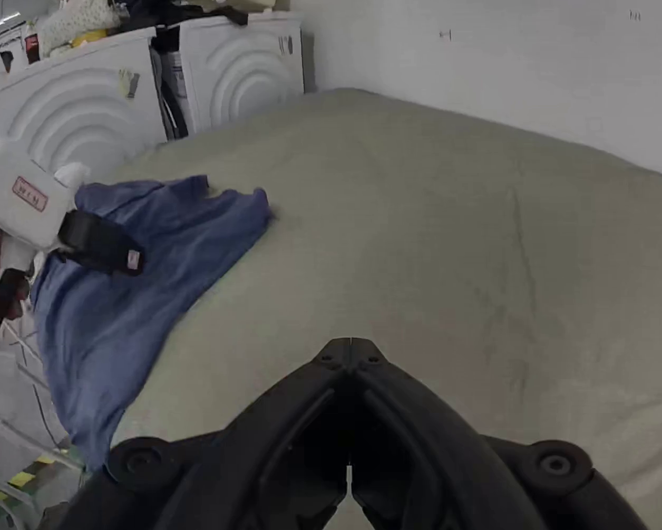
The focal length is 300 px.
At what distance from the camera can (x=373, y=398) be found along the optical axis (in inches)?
3.17

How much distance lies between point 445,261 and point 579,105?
0.844 m

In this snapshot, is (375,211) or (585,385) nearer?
(585,385)

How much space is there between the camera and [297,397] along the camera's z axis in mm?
78

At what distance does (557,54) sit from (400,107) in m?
0.559

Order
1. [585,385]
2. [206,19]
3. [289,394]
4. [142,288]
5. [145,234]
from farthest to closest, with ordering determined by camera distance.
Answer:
[206,19] → [145,234] → [142,288] → [585,385] → [289,394]

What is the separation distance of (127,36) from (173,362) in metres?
0.857

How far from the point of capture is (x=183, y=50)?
0.678 m

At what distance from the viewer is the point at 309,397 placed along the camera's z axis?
0.079 metres

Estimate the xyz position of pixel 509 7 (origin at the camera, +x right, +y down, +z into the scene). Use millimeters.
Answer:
(553, -774, 568)

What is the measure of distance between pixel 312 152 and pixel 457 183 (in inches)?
11.36

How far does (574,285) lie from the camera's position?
272mm

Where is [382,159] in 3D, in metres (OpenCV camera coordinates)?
(0.096, -0.197, 0.532)

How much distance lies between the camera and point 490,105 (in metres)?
0.818

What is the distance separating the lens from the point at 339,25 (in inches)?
38.31

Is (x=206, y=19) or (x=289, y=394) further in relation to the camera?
(x=206, y=19)

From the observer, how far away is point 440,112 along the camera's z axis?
845 millimetres

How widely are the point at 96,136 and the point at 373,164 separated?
2.485ft

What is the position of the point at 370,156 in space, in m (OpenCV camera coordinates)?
(0.075, -0.206, 0.542)

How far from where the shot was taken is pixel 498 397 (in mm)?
207

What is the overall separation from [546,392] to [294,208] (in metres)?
0.376

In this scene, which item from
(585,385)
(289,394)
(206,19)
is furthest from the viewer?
(206,19)
